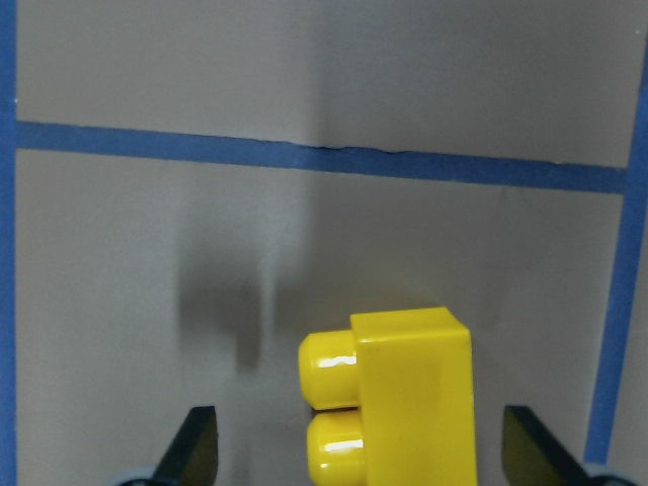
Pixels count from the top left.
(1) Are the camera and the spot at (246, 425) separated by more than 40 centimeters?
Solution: no
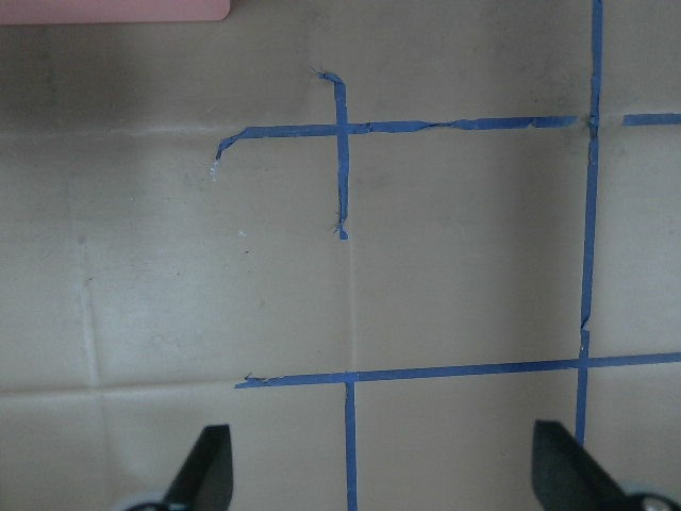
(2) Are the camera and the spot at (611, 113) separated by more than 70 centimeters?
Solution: no
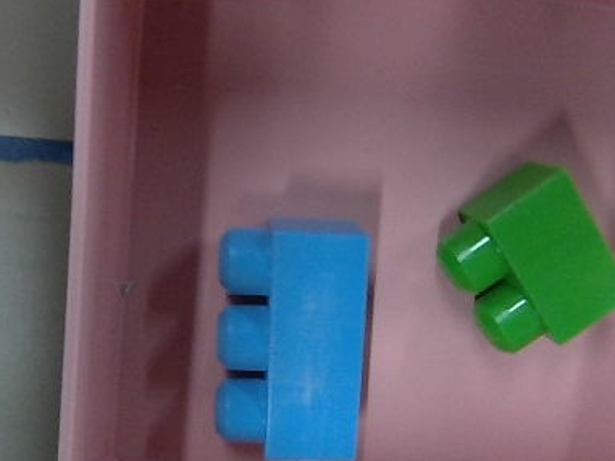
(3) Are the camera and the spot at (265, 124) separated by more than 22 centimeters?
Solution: yes
